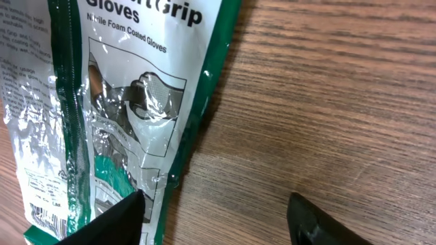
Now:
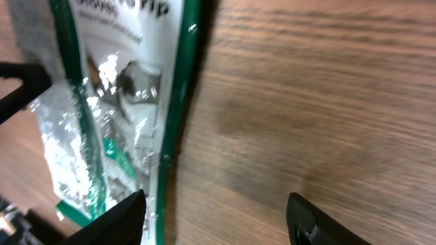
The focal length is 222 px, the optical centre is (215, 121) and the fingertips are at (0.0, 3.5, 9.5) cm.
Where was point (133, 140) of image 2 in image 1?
[140, 159]
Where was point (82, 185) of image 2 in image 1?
[60, 209]
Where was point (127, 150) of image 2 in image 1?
[126, 171]
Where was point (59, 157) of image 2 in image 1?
[34, 177]
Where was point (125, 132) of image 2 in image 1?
[127, 150]
